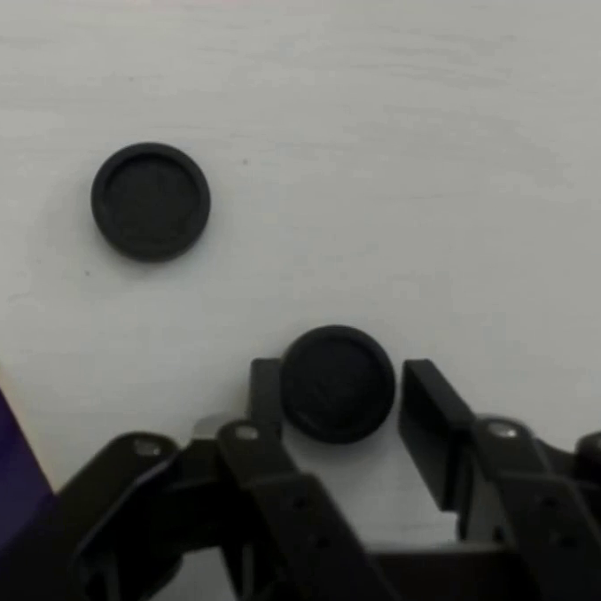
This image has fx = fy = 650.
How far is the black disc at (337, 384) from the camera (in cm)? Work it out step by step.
Real size ~ 3.0 cm
Opposite edges: (337, 325), (337, 443)
Size in the image = 443 - 325 = 118 px
Distance from the camera = focal length * real size / size in the image = 650 * 3.0 / 118 = 16.5 cm
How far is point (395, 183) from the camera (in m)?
0.18
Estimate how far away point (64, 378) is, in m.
0.17
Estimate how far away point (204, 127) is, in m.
0.18
